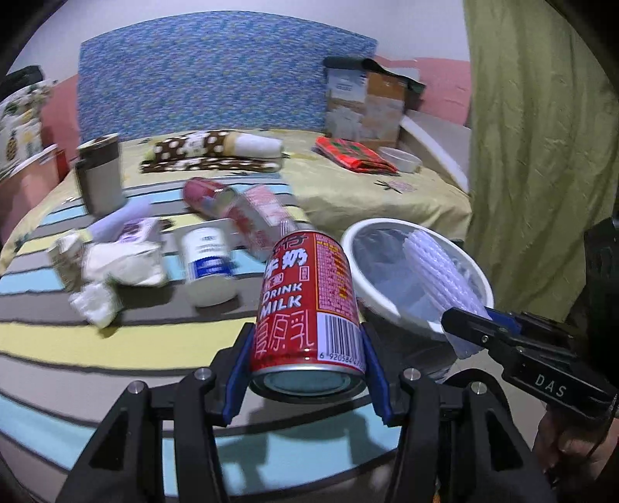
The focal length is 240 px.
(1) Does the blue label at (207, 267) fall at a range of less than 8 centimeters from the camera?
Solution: no
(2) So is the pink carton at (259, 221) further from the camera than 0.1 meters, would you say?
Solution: yes
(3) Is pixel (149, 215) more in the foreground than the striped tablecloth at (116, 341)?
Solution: no
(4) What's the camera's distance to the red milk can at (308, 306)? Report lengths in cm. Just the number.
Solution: 9.5
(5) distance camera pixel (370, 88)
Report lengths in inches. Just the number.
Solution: 36.3
